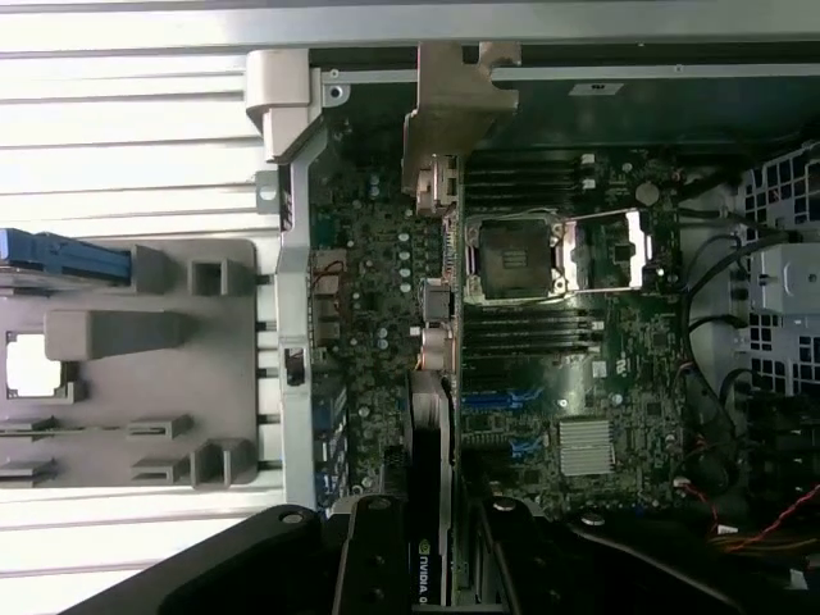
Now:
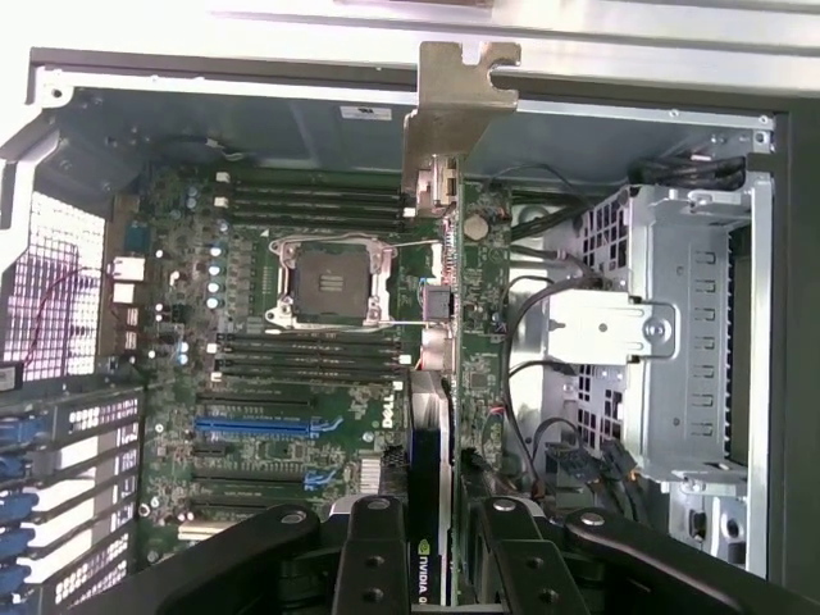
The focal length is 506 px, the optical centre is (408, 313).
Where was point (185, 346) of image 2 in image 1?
[384, 332]
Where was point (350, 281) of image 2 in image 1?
[532, 255]
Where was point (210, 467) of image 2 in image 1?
hidden
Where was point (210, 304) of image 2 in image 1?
[403, 289]
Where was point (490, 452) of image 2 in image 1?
[676, 406]
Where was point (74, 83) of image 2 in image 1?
[351, 81]
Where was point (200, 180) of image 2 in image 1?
[377, 168]
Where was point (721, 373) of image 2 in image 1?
out of view
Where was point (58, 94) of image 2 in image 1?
[336, 93]
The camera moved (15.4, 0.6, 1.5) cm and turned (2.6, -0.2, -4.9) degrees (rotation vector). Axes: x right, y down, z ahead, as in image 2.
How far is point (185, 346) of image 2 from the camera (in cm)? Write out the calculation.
Match in image 1: (384, 332)
Lens distortion: small
With the camera's turn undone = (384, 332) rotated by (-2.6, 0.2, 4.9) degrees = (383, 353)
Shift in x = 383 - 185 = 198 px
Pixels from centre = 383 - 408 = -25 px
Depth = (focal length * move right - pixels from centre * move ahead) / shift = (506 * 15.4 - (-25) * 1.5) / 198 = (7792.4 - (-37.5)) / 198 = 7829.9 / 198 = 39.5 cm
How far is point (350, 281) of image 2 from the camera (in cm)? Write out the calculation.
Match in image 1: (532, 255)
Lens distortion: small
With the camera's turn undone = (532, 255) rotated by (-2.6, 0.2, 4.9) degrees = (537, 289)
Shift in x = 537 - 350 = 187 px
Pixels from centre = 537 - 408 = 129 px
Depth = (focal length * move right - pixels from centre * move ahead) / shift = (506 * 15.4 - 129 * 1.5) / 187 = (7792.4 - 193.5) / 187 = 7598.9 / 187 = 40.6 cm
